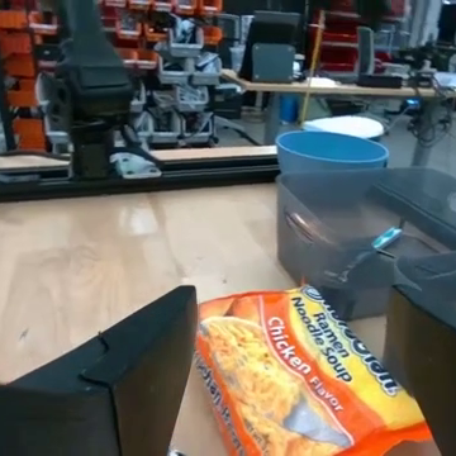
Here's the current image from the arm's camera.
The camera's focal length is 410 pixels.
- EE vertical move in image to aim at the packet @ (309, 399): down
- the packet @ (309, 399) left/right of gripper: right
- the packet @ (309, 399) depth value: 9 inches
